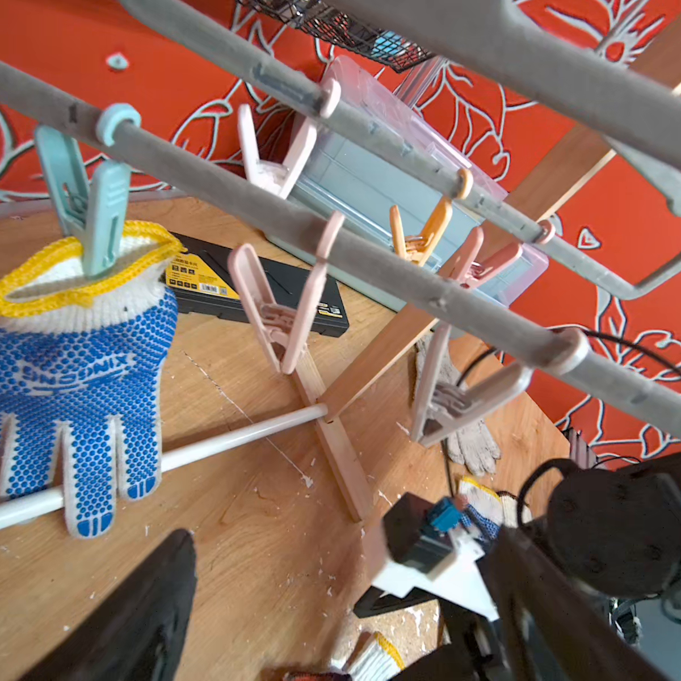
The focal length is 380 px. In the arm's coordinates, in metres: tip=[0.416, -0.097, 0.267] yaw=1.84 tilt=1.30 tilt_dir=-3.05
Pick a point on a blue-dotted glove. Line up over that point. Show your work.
Blue-dotted glove: at (57, 372)
Where the gripper would land: (134, 661)
Offset right in the picture ≈ -0.098 m
Offset up in the picture ≈ 0.097 m
Picture right, in the arm's axes = (cos(yaw), sin(yaw)) = (cos(1.84), sin(1.84)) = (-0.266, 0.964)
Picture up, in the arm's axes = (-sin(yaw), cos(yaw)) = (-0.964, -0.266)
Move = offset right × picture right + offset up × picture up = -0.098 × (-0.266, 0.964) + 0.097 × (-0.964, -0.266) = (-0.067, -0.120) m
Target = tip + move = (0.416, -0.097) + (-0.067, -0.120) = (0.349, -0.217) m
Distance to move = √((-0.067)² + (-0.120)²) = 0.137 m
Lined up to begin with (within 0.02 m)? 0.137 ≥ 0.02, so no
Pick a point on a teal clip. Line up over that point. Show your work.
Teal clip: at (91, 209)
Where the gripper would land: (134, 661)
Offset right in the picture ≈ -0.096 m
Offset up in the picture ≈ 0.099 m
Picture right, in the arm's axes = (cos(yaw), sin(yaw)) = (cos(1.84), sin(1.84)) = (-0.266, 0.964)
Picture up, in the arm's axes = (-sin(yaw), cos(yaw)) = (-0.964, -0.266)
Move = offset right × picture right + offset up × picture up = -0.096 × (-0.266, 0.964) + 0.099 × (-0.964, -0.266) = (-0.070, -0.119) m
Target = tip + move = (0.416, -0.097) + (-0.070, -0.119) = (0.346, -0.216) m
Distance to move = √((-0.070)² + (-0.119)²) = 0.138 m
Lined up to begin with (within 0.02 m)? 0.138 ≥ 0.02, so no
